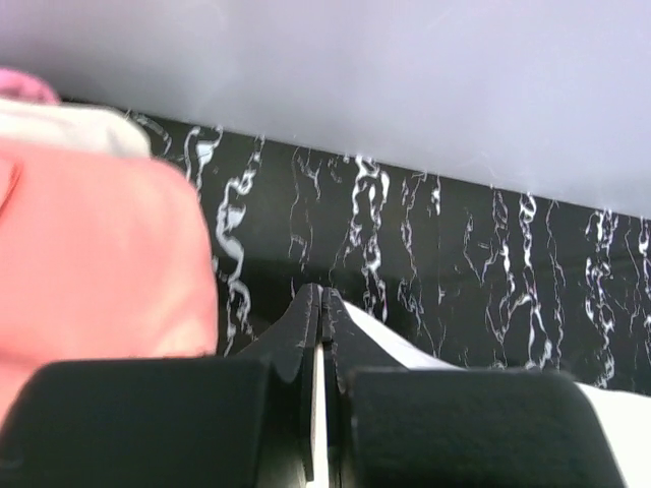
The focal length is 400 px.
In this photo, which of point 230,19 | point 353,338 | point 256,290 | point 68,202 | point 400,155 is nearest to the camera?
point 353,338

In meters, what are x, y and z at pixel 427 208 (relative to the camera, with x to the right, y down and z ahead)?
(0.107, -0.041, 0.421)

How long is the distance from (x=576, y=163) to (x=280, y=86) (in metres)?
0.298

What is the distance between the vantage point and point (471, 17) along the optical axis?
208mm

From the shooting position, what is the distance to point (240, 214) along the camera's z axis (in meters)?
0.347

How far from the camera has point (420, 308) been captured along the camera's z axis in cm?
40.0

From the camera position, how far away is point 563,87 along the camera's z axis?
26.5 centimetres

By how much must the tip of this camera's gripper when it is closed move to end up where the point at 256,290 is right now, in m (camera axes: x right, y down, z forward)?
(-0.059, 0.017, 0.193)

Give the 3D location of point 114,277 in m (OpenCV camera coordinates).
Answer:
(-0.100, 0.014, 0.185)

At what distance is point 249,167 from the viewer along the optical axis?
0.357 m

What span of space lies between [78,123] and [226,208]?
0.144 metres

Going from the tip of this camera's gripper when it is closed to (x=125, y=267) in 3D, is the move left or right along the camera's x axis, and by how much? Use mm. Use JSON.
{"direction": "left", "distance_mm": 94}

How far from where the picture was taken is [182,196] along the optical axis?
0.683ft

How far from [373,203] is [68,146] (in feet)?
0.874

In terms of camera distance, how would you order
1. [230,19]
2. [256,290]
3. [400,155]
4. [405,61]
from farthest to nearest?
1. [400,155]
2. [256,290]
3. [405,61]
4. [230,19]

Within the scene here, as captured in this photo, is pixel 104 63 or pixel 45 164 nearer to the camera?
pixel 45 164

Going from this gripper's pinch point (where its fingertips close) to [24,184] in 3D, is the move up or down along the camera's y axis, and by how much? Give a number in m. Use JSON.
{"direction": "up", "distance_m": 0.048}

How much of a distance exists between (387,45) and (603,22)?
0.373 ft

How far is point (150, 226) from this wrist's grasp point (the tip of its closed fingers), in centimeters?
10.2

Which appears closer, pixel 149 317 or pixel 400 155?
pixel 149 317

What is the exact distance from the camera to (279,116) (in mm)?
326

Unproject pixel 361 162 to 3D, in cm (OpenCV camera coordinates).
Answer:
(3.5, -8.6, 40.0)

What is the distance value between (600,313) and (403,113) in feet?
1.275

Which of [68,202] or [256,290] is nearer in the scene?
[68,202]

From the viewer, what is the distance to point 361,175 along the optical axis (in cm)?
39.8

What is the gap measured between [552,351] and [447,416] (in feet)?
1.645

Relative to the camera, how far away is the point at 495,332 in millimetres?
429
